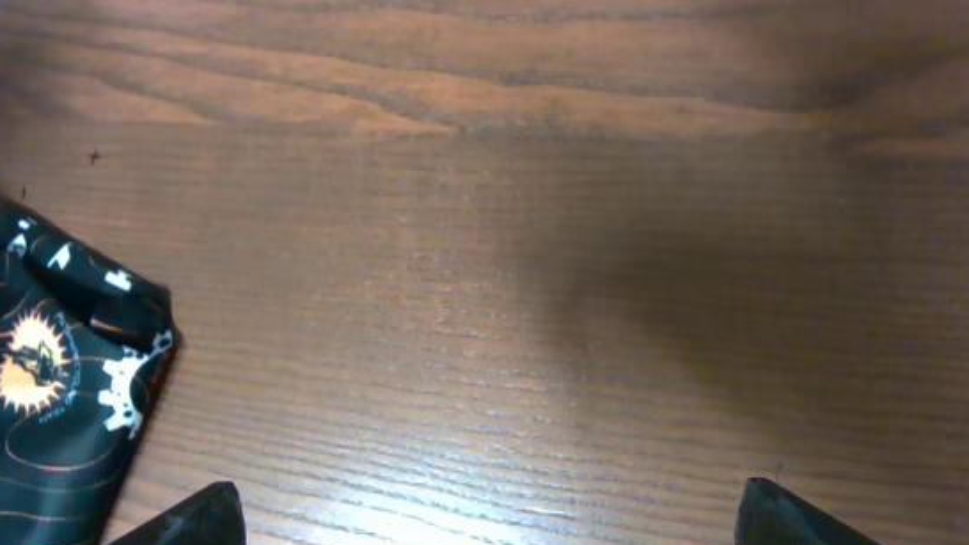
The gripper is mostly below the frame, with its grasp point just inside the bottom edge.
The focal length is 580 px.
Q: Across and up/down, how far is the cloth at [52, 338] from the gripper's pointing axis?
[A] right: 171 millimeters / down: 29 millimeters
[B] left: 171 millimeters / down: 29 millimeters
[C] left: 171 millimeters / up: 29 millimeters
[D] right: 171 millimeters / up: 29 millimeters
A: B
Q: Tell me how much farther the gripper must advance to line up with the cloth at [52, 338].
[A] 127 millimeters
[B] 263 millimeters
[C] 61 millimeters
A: A
